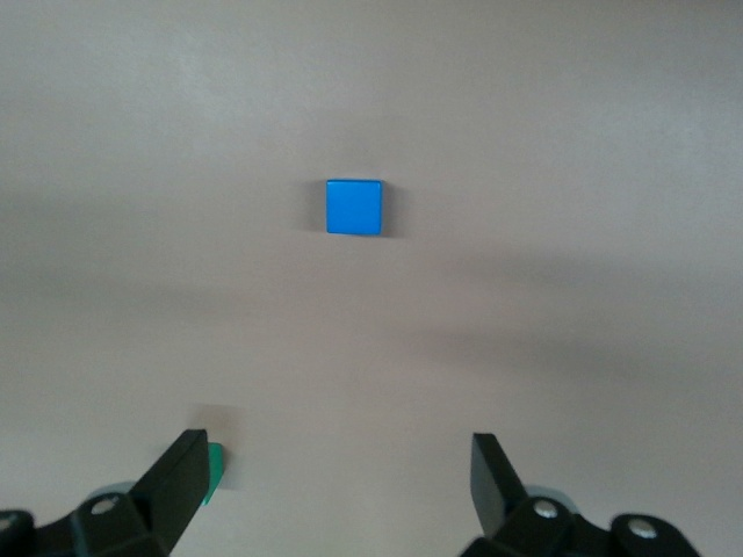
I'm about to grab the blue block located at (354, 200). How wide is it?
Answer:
5.0 centimeters
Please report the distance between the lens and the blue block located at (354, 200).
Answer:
40.9 centimeters
